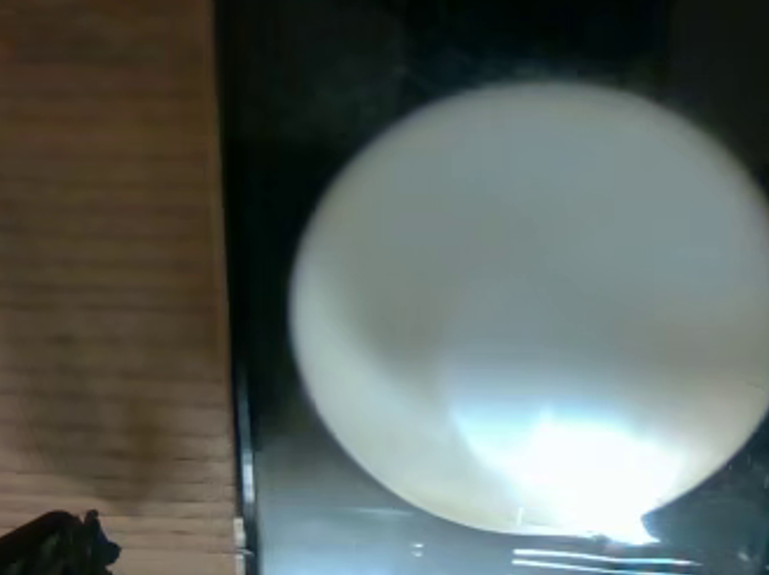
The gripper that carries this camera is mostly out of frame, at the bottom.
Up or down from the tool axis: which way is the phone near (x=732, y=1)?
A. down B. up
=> B.
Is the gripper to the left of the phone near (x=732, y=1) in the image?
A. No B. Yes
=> B.
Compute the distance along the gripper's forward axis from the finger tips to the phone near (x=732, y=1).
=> 0.006 meters
